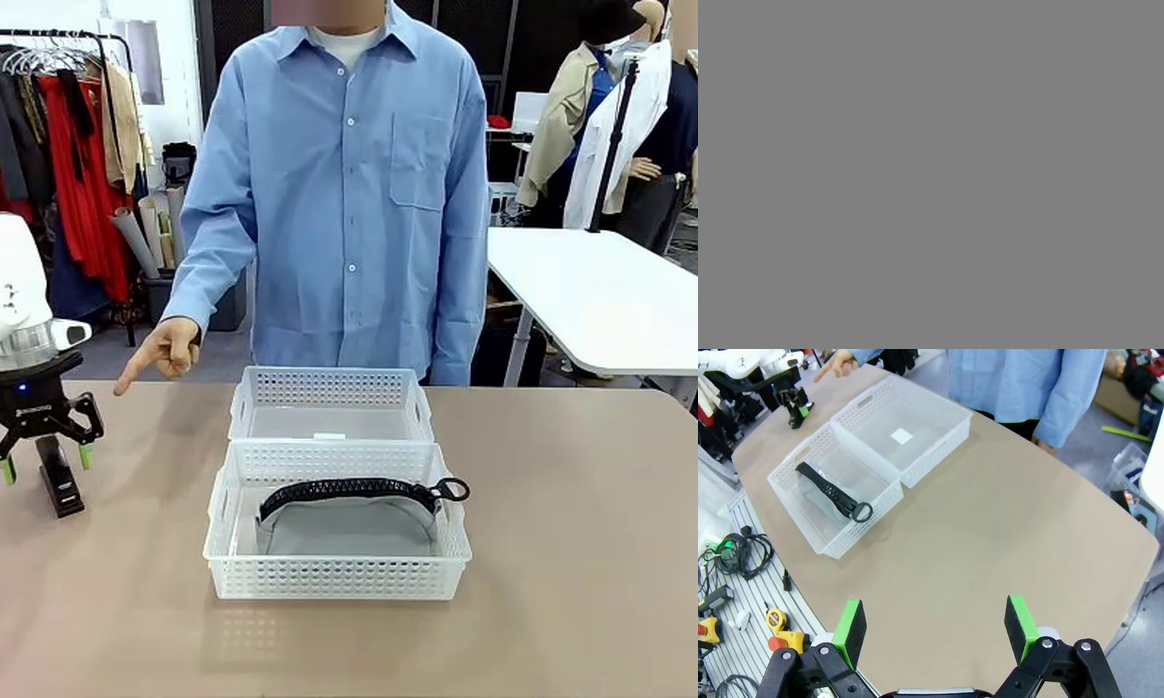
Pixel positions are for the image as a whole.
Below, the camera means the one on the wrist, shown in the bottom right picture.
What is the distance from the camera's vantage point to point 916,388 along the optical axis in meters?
0.605

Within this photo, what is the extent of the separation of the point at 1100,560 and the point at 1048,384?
16.74 inches

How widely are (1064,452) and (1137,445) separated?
728 millimetres

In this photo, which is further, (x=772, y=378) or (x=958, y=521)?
(x=772, y=378)

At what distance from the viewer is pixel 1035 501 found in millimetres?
506

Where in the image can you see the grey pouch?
(820, 494)

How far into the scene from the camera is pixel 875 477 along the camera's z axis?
1.928ft

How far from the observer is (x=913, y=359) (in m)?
2.228

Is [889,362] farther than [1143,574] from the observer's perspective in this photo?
Yes

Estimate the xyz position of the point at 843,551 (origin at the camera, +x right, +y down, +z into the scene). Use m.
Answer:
(-0.175, 0.046, 0.513)

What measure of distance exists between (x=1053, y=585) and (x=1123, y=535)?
0.197 m

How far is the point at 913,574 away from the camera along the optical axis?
0.485m

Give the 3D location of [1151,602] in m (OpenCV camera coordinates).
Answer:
(1.296, 0.433, 1.122)

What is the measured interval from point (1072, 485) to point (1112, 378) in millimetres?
1713

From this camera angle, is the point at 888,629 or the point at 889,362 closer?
the point at 888,629

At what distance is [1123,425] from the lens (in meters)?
1.628

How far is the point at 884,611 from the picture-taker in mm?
465

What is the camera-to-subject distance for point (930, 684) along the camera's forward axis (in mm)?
400
